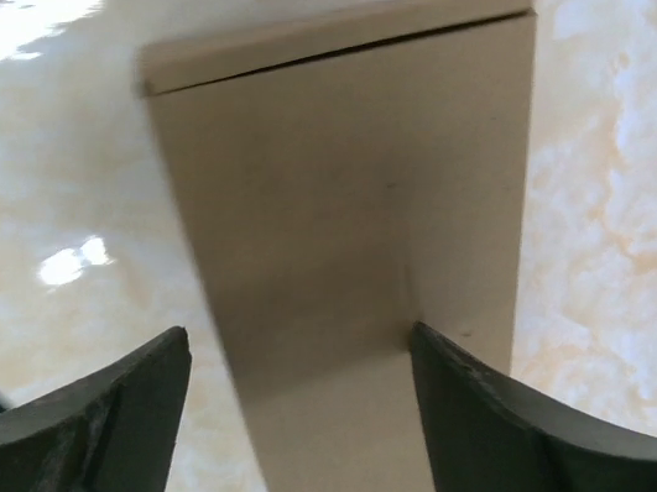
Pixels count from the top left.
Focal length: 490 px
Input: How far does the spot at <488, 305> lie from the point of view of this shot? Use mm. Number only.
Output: 147
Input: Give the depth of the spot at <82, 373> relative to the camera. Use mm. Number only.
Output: 179
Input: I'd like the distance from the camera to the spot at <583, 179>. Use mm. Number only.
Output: 207
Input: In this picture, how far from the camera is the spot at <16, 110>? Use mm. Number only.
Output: 134
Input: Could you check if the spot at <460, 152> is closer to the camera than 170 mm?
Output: Yep.
